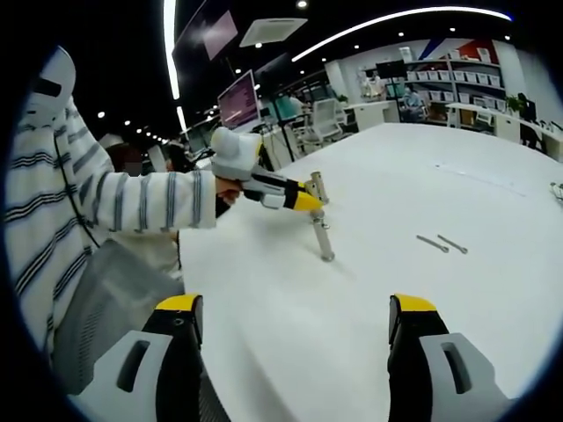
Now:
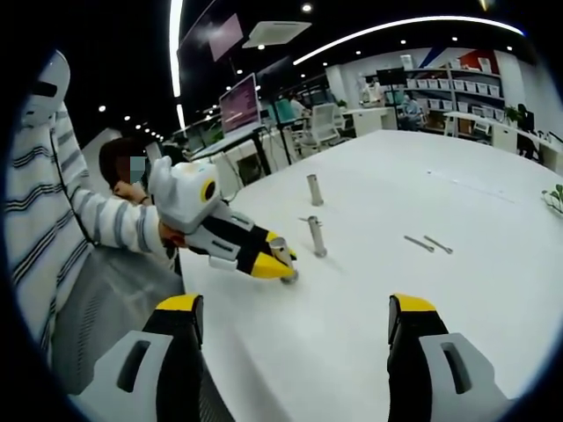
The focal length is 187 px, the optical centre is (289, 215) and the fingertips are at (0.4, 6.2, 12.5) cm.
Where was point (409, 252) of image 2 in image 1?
[421, 253]
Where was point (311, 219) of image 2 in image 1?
[317, 221]
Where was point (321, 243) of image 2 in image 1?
[328, 246]
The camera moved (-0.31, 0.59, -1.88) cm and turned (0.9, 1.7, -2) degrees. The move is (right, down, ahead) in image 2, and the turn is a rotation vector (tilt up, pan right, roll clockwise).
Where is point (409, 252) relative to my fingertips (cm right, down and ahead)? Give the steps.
Match in image 1: (421, 253)
Lens distortion: too large to triangulate
Estimated depth ~ 21.6 cm
Right of the camera ~ 16.3 cm
Down from the camera ~ 5.1 cm
Offset = (right, down, depth) - fingertips = (16.3, 5.1, 21.6) - (0.4, 6.2, 12.5) = (15.9, -1.1, 9.1) cm
Between the fingers? no
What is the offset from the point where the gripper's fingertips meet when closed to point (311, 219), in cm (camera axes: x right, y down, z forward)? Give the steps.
Match in image 1: (317, 221)
Lens distortion: small
Corrected for the turn = (317, 221) rotated by (-0.9, -1.7, 2) degrees = (311, 225)
Disparity in y = 225 - 219 = 6 px, too small to triangulate
Estimated depth ~ 23.7 cm
Right of the camera = (x - centre x) * depth / focal length = (311 - 289) * 23.7 / 187 = 2.8 cm
Down from the camera = (y - centre y) * depth / focal length = (219 - 215) * 23.7 / 187 = 0.5 cm
Offset = (right, down, depth) - fingertips = (2.8, 0.5, 23.7) - (0.4, 6.2, 12.5) = (2.4, -5.7, 11.2) cm
Between the fingers? no
